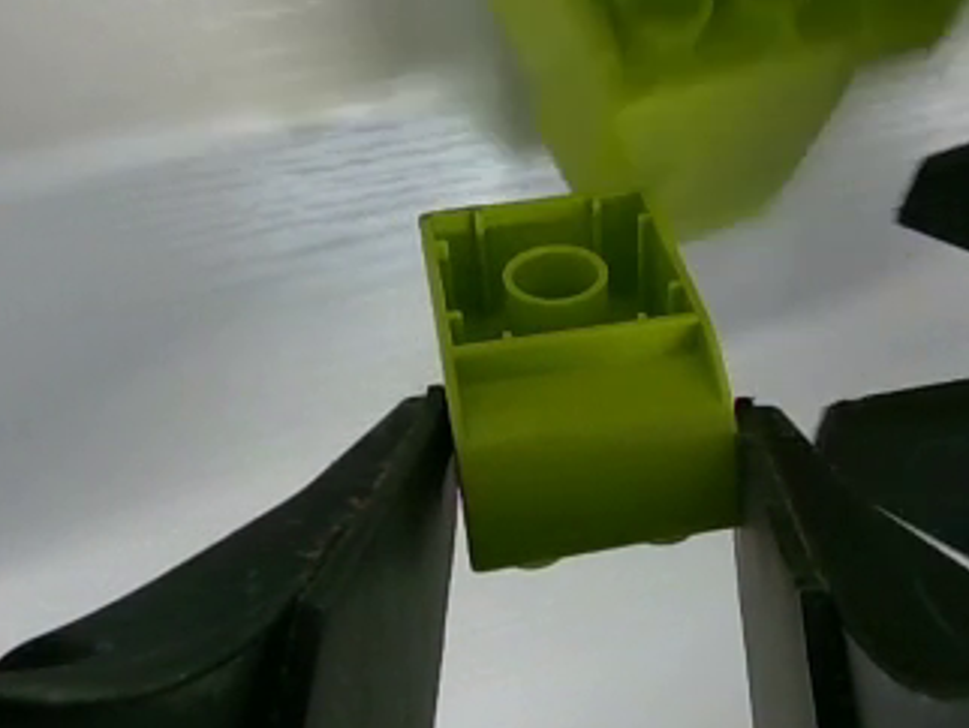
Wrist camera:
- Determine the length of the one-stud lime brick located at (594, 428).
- 4.6 cm
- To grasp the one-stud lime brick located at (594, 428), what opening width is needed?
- 3.2 cm
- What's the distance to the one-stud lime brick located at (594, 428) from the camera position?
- 13.5 cm
